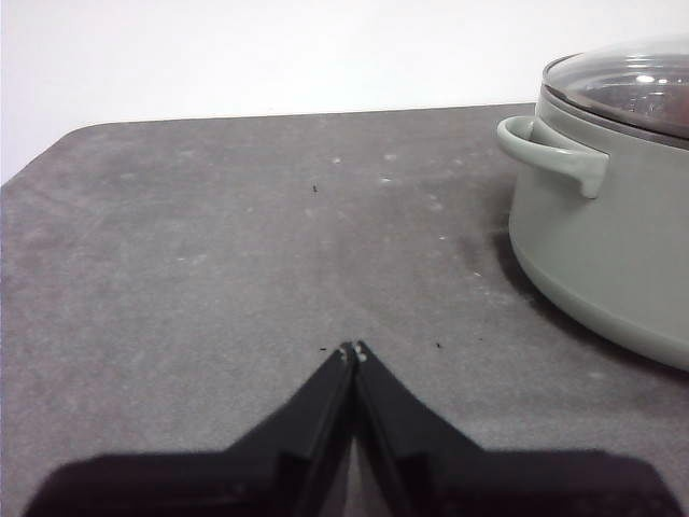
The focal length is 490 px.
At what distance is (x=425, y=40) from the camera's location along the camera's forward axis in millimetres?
720

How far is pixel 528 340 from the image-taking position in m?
0.311

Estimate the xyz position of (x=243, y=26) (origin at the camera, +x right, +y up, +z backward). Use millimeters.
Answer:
(-151, 325, -686)

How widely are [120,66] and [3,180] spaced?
0.802ft

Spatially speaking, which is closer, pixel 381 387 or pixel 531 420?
pixel 381 387

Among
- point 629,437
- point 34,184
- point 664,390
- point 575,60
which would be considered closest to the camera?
point 629,437

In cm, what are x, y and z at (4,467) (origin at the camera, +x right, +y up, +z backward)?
(-17.4, -10.4, -24.3)

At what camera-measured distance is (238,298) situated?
0.357 meters

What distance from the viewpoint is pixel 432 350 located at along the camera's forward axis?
0.306 meters

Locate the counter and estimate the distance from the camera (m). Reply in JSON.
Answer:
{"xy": [236, 247], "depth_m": 0.421}

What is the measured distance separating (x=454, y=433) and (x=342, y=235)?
0.355m

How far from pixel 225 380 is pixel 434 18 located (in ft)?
2.032

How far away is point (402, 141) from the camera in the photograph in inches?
25.14

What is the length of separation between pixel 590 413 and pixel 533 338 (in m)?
0.061

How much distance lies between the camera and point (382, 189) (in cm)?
51.7

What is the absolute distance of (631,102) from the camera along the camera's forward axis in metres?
0.367

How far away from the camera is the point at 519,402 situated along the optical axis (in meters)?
0.271

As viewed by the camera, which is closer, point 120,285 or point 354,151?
point 120,285
